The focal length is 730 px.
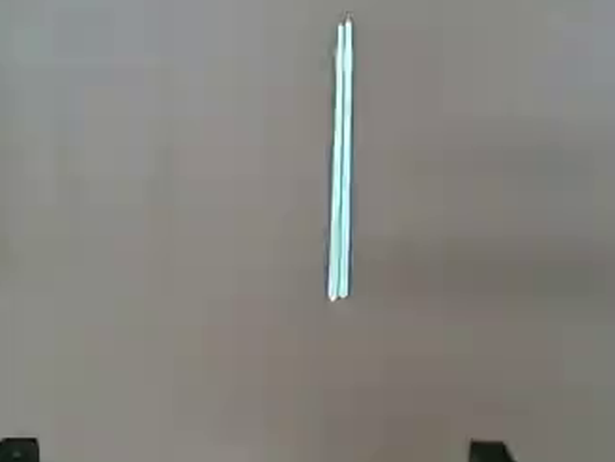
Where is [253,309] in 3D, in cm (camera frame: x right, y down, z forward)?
(-4.7, 6.7, 62.4)

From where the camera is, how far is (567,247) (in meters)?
0.612

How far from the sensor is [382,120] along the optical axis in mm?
592

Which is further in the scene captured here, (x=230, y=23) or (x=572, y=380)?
(x=572, y=380)

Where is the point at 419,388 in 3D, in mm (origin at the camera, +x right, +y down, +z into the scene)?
(97, 137, 636)

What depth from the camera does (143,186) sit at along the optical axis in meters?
0.604

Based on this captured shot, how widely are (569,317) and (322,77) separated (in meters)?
0.292

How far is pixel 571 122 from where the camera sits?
1.943ft

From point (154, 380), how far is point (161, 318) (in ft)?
0.188

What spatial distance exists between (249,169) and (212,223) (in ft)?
0.183

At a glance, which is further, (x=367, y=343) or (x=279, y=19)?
(x=367, y=343)

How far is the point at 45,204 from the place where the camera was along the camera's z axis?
1.993 feet

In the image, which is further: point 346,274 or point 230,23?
point 346,274

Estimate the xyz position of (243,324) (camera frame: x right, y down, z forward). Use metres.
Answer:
(-0.055, 0.080, 0.626)

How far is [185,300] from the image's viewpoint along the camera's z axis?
0.623 meters

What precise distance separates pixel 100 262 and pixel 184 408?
149 millimetres

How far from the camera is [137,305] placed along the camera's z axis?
62.4 centimetres

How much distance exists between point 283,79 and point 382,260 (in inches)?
6.77

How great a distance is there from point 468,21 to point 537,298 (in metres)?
0.238

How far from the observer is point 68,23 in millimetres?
579

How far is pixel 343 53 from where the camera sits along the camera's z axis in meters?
0.582
